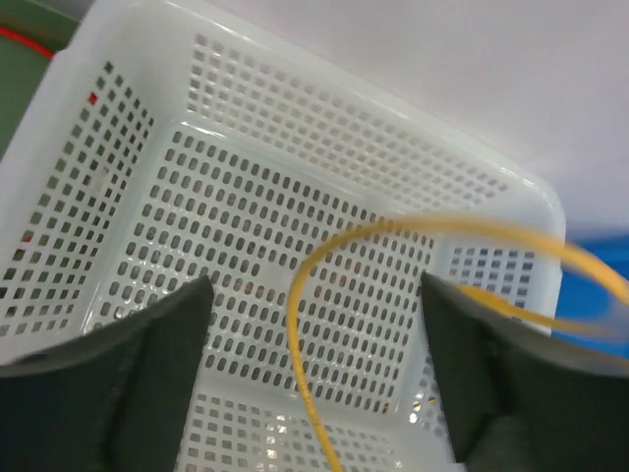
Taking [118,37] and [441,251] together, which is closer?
[118,37]

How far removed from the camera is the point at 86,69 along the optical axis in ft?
0.66

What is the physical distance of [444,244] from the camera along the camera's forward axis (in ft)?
1.21

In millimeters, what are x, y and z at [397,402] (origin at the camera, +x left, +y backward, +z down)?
(-71, -351, 151)

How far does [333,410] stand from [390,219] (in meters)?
0.18

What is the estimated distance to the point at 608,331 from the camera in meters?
0.33

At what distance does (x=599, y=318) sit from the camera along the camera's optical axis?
34.2 cm

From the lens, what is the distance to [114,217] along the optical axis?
27.9cm

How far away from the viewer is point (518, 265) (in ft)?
1.00

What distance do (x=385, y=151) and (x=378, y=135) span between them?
0.74 inches

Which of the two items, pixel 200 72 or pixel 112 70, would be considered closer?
pixel 112 70

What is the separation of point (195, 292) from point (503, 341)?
9.3 cm

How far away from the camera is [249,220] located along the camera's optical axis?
32.2 centimetres

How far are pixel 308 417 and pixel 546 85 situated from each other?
28.4 cm

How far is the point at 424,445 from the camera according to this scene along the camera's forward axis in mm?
312

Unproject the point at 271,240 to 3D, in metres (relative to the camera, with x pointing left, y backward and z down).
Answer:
(0.040, -0.324, 0.003)

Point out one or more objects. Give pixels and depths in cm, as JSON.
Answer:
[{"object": "basket", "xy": [295, 69], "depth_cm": 24.2}]

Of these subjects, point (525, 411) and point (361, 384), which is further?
point (361, 384)
